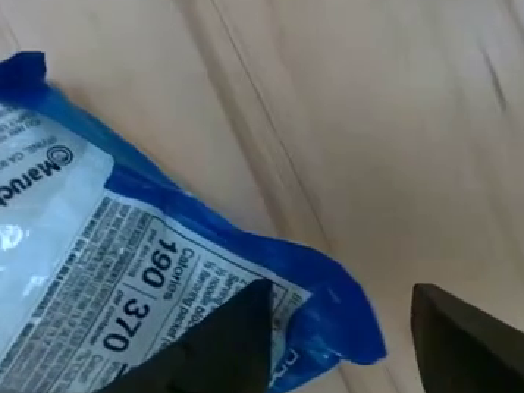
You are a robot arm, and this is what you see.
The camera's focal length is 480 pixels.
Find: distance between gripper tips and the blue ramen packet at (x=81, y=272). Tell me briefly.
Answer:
Looks like 5.7 centimeters.
